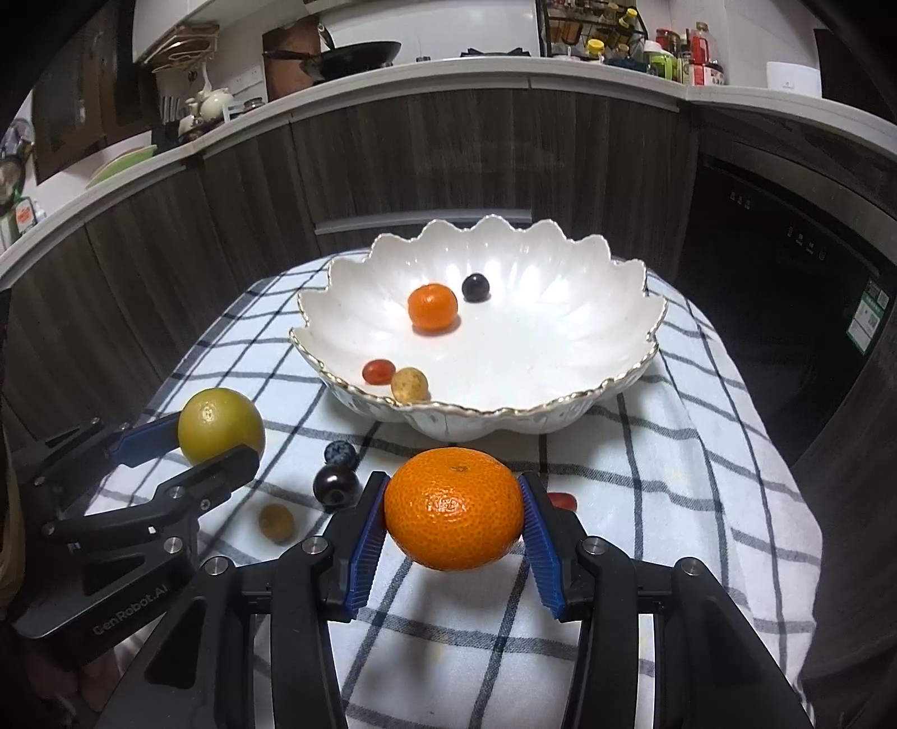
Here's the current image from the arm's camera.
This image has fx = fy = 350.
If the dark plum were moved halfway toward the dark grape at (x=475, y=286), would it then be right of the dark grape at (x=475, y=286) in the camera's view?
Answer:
No.
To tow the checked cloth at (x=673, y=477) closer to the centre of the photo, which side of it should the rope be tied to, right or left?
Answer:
Left.
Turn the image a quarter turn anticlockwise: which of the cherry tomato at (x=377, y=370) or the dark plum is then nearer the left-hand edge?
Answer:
The cherry tomato.
